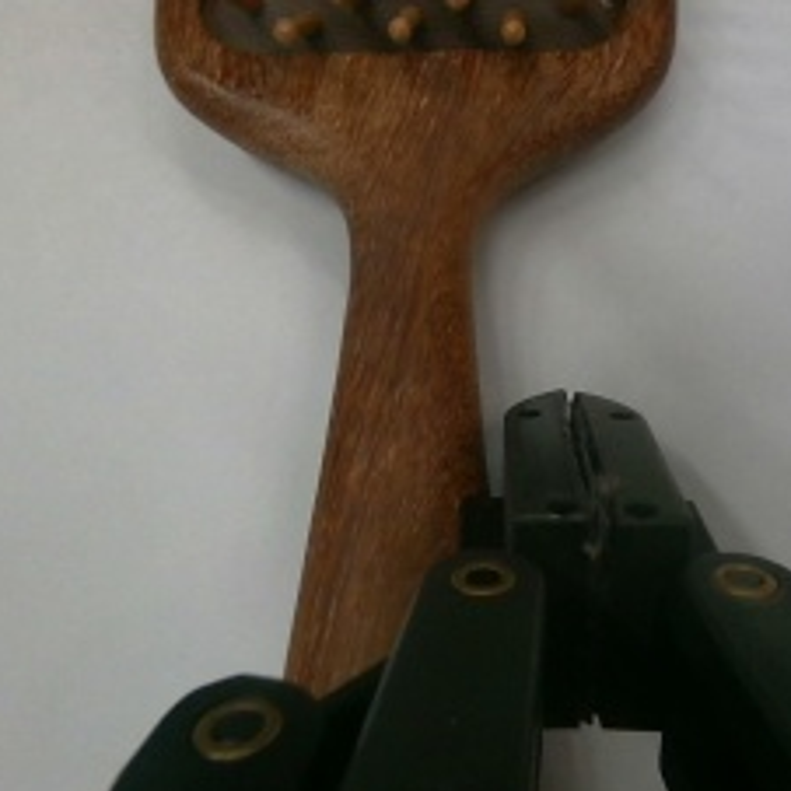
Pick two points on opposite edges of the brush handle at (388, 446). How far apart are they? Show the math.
True size ≈ 1.7 cm
Endpoints: (331, 439), (481, 459)
Size in the image = √((481 - 331)² + (459 - 439)²) = 151 px
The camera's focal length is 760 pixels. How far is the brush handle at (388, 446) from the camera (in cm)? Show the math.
Distance from the camera = focal length × true size / size in the image = 760 × 1.7 / 151 = 8.6 cm
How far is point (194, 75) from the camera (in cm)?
10.1
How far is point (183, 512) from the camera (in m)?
0.111
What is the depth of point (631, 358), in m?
0.117
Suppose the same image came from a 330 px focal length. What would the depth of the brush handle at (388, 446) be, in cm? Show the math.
Distance from the camera = focal length × true size / size in the image = 330 × 1.7 / 151 = 3.7 cm
